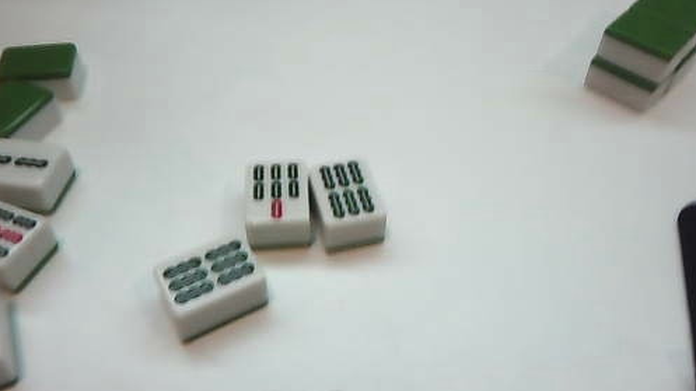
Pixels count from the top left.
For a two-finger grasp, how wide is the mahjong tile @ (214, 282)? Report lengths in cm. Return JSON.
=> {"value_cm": 4.4}
